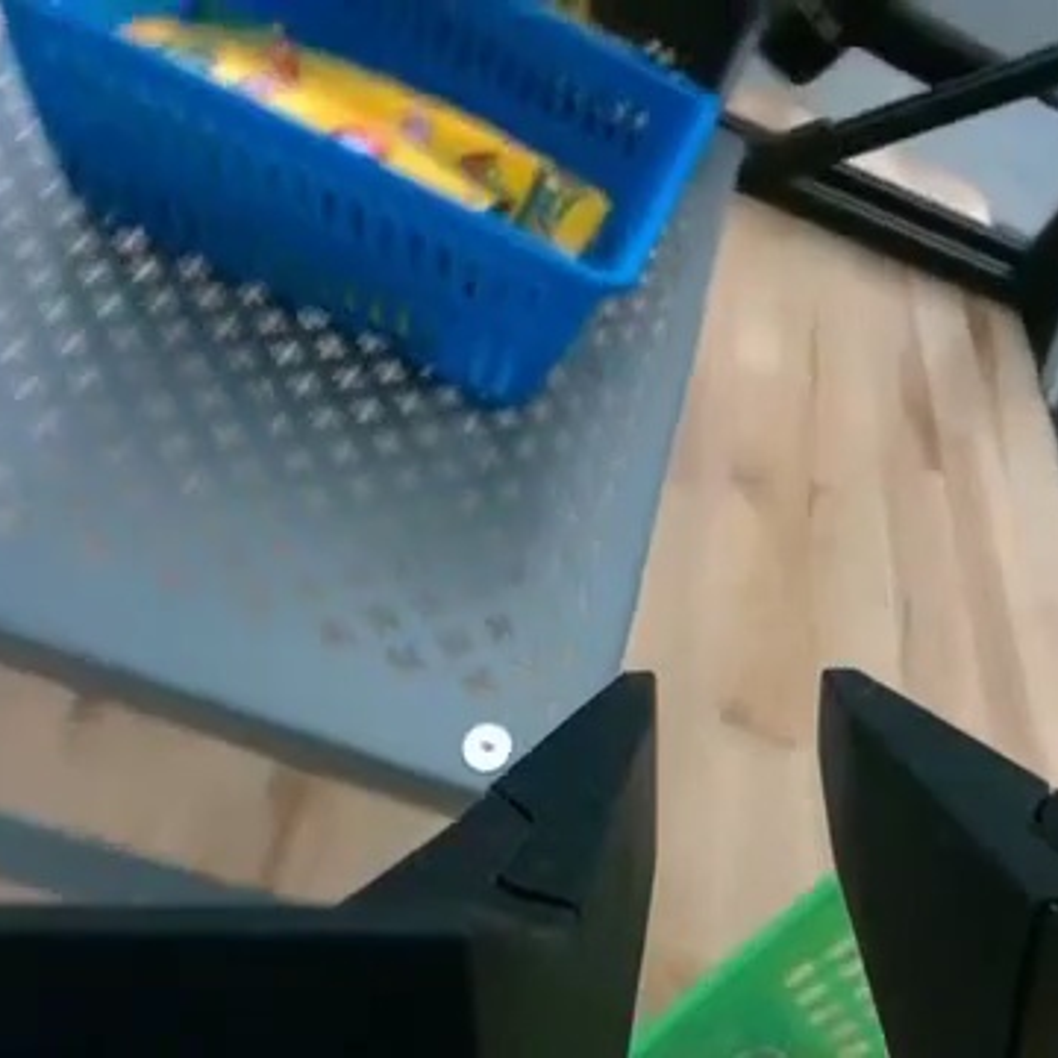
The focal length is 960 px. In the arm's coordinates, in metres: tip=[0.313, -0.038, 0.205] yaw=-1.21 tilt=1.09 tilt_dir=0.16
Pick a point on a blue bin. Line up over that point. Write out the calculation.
Blue bin: at (248, 192)
Where the gripper would land: (542, 933)
Offset right in the image: about -0.091 m
Offset up in the image: about 0.141 m
Image right, in the arm's axes = (cos(yaw), sin(yaw)) = (cos(-1.21), sin(-1.21)) = (0.353, -0.936)
Image up, in the arm's axes = (-sin(yaw), cos(yaw)) = (0.936, 0.353)
Move = offset right * image right + offset up * image up = -0.091 * (0.353, -0.936) + 0.141 * (0.936, 0.353) = (0.100, 0.135) m
Target = tip + move = (0.313, -0.038) + (0.100, 0.135) = (0.413, 0.097) m
Distance to move = sqrt(0.100^2 + 0.135^2) = 0.168 m
Lined up to begin with (within 0.02 m)? 0.168 >= 0.02, so no
